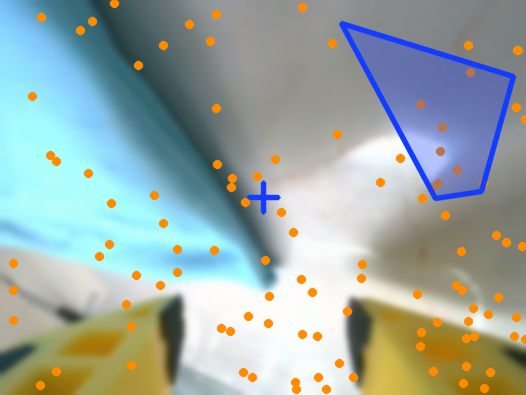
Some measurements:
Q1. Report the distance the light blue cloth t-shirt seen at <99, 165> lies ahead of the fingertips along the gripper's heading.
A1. 3.5 cm

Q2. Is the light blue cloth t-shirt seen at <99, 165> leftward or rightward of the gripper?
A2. Left

